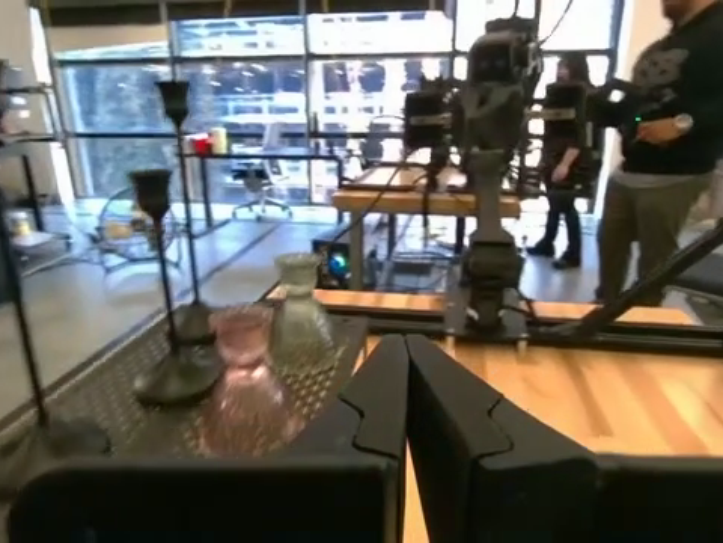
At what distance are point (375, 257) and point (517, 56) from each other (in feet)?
8.32

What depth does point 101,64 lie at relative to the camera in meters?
4.65

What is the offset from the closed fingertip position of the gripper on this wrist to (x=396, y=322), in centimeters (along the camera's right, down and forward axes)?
(4.9, 6.5, 71.4)

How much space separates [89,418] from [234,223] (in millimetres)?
4873

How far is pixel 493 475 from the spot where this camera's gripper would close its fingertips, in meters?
0.06

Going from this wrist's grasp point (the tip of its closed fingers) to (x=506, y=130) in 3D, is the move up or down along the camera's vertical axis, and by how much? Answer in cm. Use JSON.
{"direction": "up", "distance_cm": 16.9}

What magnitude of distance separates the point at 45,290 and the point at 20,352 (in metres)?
0.99

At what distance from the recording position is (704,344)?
0.73 m

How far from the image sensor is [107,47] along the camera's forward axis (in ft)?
15.12

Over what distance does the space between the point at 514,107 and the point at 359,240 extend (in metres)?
1.63

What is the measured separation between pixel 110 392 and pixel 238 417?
14.1cm

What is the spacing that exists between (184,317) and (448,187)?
5.606 feet

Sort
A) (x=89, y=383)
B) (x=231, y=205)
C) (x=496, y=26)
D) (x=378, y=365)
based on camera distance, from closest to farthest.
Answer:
(x=378, y=365)
(x=89, y=383)
(x=496, y=26)
(x=231, y=205)

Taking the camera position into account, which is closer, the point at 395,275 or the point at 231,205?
the point at 395,275

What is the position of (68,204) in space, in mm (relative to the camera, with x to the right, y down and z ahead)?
(-2829, -647, 4684)

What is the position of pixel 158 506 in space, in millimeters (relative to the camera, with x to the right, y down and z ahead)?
(-15, 17, 35)

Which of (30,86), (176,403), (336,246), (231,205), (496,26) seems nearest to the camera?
(176,403)

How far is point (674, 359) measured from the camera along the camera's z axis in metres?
0.72

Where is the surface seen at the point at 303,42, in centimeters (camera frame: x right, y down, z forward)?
(-52.1, -204.7, 438.1)

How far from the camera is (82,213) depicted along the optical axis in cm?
466.0

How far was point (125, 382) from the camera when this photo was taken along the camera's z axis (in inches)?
16.05

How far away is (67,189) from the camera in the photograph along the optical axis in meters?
4.66

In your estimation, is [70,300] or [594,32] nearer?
[70,300]

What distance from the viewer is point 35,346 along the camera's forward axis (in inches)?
101.13

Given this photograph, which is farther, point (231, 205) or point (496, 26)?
point (231, 205)

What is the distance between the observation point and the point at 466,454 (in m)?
0.06

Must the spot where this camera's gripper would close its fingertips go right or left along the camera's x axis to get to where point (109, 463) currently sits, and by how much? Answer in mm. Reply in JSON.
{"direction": "left", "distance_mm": 28}
